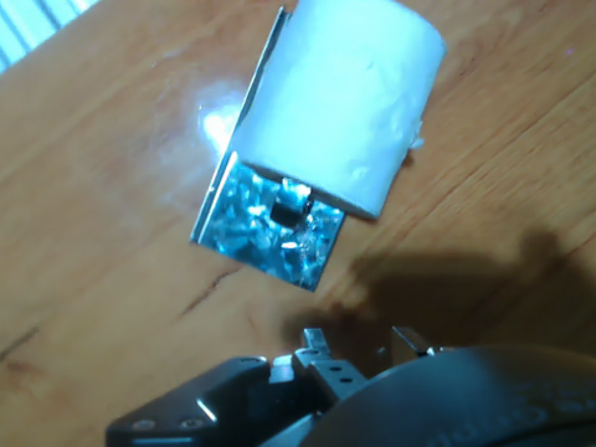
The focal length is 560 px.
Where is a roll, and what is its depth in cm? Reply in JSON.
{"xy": [327, 132], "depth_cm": 30.4}
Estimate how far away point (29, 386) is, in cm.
43.2
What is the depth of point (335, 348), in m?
0.43
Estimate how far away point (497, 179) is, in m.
0.42
